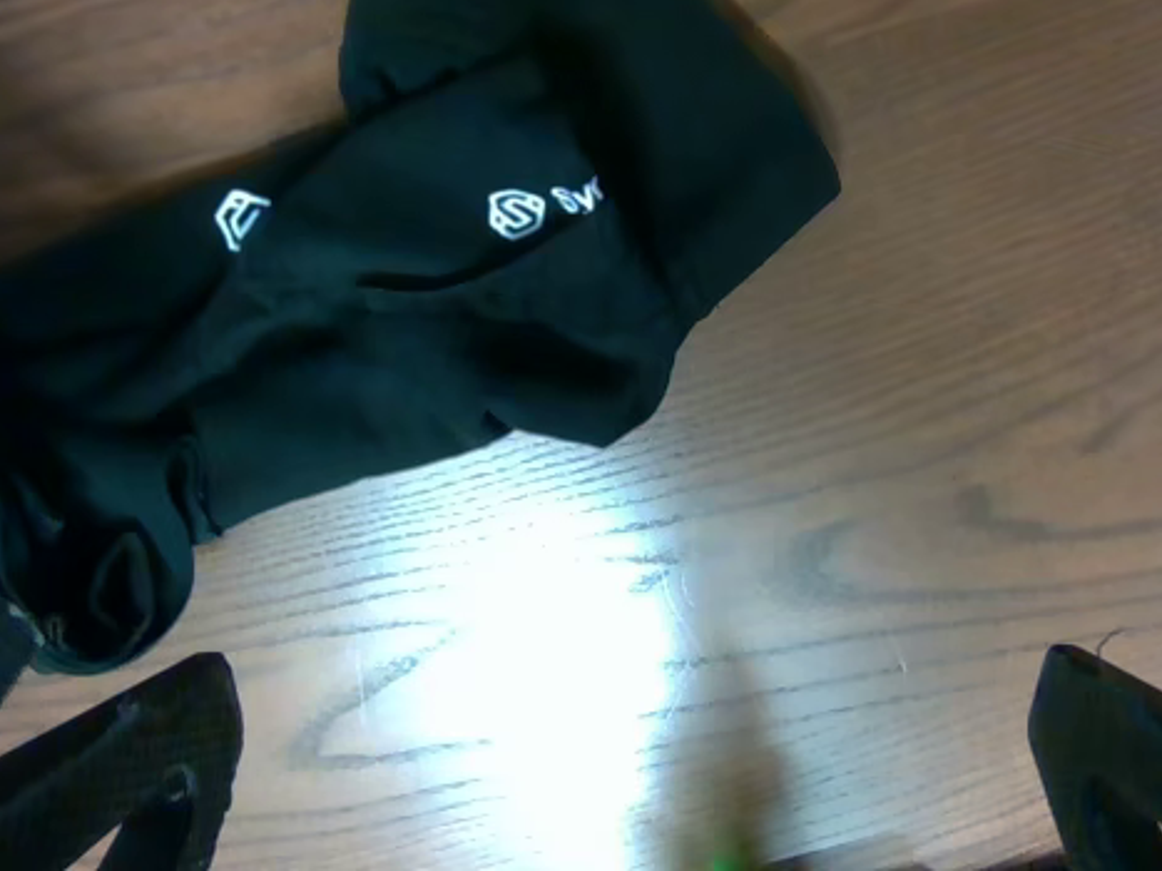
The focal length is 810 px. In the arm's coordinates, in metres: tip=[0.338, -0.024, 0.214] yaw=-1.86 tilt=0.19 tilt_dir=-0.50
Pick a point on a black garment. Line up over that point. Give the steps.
Black garment: at (167, 381)
Spot straight below the gripper: (608, 382)
Error right in the picture: about -0.154 m
Error up in the picture: about 0.002 m
Picture right, in the arm's axes = (cos(yaw), sin(yaw)) = (cos(-1.86), sin(-1.86)) = (-0.285, -0.958)
Picture up, in the arm's axes = (-sin(yaw), cos(yaw)) = (0.958, -0.285)
Move = error right * picture right + error up * picture up = -0.154 * (-0.285, -0.958) + 0.002 * (0.958, -0.285) = (0.046, 0.147) m
Target = tip + move = (0.338, -0.024) + (0.046, 0.147) = (0.384, 0.123) m
Distance to move = sqrt(0.046^2 + 0.147^2) = 0.154 m
Lined up before the move (within 0.02 m)? 0.154 >= 0.02, so no
